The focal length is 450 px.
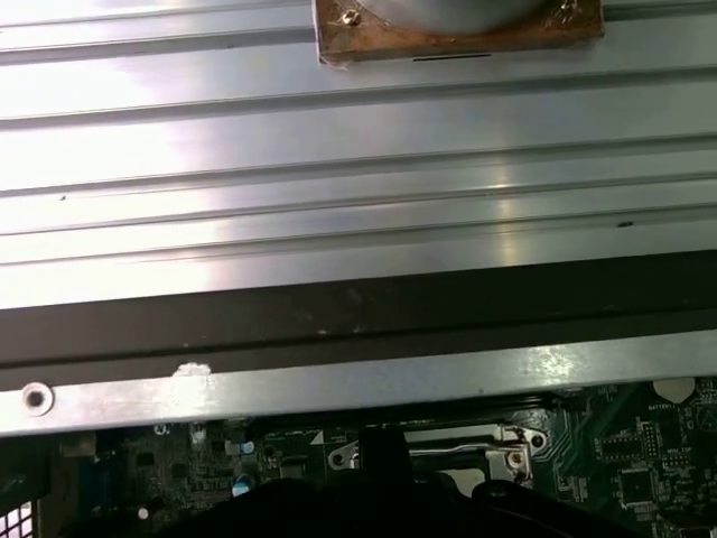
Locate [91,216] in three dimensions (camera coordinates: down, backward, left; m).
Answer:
(-0.031, -0.239, 0.144)

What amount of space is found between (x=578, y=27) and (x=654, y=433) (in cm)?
21.5

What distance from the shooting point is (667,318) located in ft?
0.212

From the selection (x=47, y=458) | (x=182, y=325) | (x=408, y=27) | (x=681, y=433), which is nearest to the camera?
(x=182, y=325)

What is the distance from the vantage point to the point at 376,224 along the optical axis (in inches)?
9.68

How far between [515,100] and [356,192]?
10.4 cm

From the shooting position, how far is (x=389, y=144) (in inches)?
9.69

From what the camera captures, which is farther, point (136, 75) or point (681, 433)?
point (136, 75)

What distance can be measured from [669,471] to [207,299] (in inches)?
9.48

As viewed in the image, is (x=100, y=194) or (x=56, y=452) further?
(x=100, y=194)

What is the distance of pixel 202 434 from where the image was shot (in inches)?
8.20

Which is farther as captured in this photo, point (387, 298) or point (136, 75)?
point (136, 75)

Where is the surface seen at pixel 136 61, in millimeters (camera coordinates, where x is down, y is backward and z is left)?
(-119, -247, 123)

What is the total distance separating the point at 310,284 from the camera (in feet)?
0.210

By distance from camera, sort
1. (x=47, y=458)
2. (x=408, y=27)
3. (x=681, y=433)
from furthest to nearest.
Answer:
1. (x=408, y=27)
2. (x=681, y=433)
3. (x=47, y=458)

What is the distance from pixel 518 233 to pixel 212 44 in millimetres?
201

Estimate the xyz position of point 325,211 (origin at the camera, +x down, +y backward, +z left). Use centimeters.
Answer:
(-3.4, -24.6, 1.7)

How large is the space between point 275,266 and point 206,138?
0.080m

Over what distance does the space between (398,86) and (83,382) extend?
0.228m

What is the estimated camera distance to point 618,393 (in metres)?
0.211

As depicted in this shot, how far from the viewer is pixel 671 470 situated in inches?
8.21

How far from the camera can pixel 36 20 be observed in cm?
24.7

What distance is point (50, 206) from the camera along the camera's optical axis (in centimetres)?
24.0
